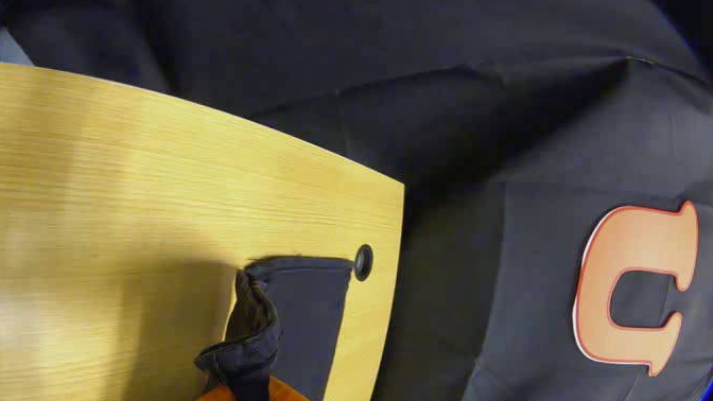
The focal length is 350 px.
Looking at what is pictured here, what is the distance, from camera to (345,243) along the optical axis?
41.4cm

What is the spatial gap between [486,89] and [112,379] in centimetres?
66.3

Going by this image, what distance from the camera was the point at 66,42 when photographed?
0.49m

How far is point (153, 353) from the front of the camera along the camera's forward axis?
0.19 meters

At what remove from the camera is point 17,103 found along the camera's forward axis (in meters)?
0.11

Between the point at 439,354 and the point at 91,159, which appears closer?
the point at 91,159

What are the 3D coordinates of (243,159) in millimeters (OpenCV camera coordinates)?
(-92, -40, 270)

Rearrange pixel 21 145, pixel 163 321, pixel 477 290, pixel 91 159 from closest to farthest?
pixel 21 145
pixel 91 159
pixel 163 321
pixel 477 290

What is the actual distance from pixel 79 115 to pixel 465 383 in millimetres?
653

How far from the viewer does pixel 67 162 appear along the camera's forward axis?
0.14 meters

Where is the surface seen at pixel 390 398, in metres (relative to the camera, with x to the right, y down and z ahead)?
(0.096, 0.431, 0.568)

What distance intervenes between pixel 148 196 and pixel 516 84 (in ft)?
1.89

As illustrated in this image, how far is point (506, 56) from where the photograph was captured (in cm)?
49.6

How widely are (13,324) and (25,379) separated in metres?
0.05

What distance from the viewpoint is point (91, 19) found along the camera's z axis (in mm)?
478

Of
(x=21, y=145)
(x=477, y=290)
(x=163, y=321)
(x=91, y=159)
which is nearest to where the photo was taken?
(x=21, y=145)

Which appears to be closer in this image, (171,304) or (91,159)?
(91,159)

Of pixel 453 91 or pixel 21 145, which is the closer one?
pixel 21 145

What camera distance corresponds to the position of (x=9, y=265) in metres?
0.11

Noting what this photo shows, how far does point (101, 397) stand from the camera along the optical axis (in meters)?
0.15

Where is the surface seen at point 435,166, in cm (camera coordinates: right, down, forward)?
(15.3, -7.6, 63.6)

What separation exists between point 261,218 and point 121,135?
0.15 meters

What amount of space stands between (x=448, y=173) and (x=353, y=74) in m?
0.28
